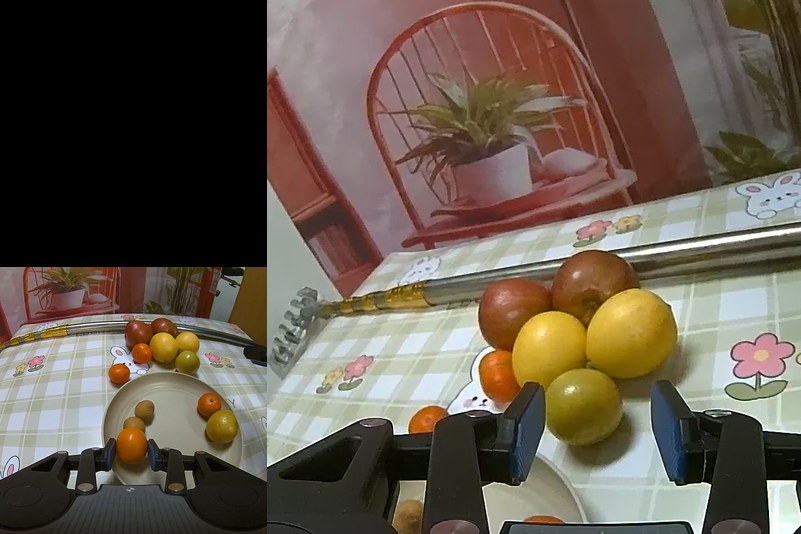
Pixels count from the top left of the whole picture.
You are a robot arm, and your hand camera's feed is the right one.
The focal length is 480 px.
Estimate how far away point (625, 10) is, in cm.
58.7
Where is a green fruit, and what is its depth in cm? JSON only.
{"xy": [584, 405], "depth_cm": 27.0}
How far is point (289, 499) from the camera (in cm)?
5.6
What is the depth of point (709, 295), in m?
0.361
